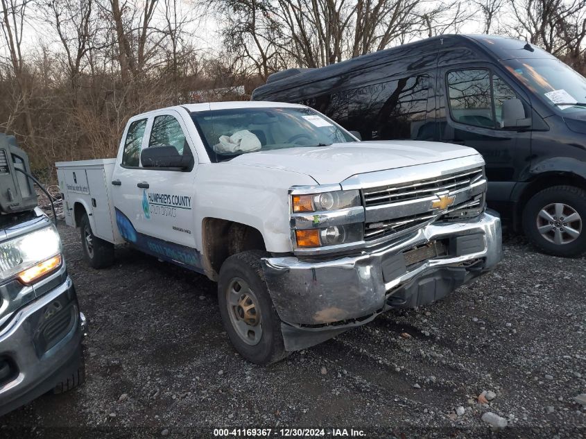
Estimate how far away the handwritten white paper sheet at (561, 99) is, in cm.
472.3
